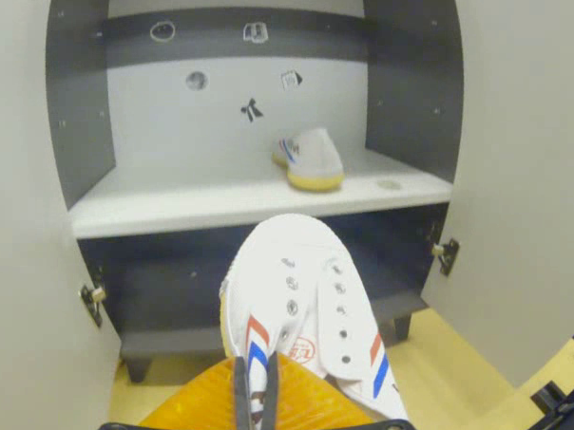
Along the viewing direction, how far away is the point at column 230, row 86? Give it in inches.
17.4
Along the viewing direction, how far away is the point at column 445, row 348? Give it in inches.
16.7
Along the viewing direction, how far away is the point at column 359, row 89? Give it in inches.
20.2
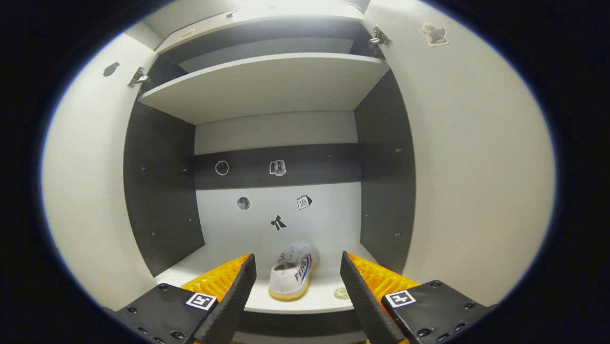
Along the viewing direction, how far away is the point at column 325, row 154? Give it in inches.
18.0
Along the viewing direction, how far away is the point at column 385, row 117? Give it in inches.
11.4
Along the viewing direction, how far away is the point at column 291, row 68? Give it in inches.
9.9
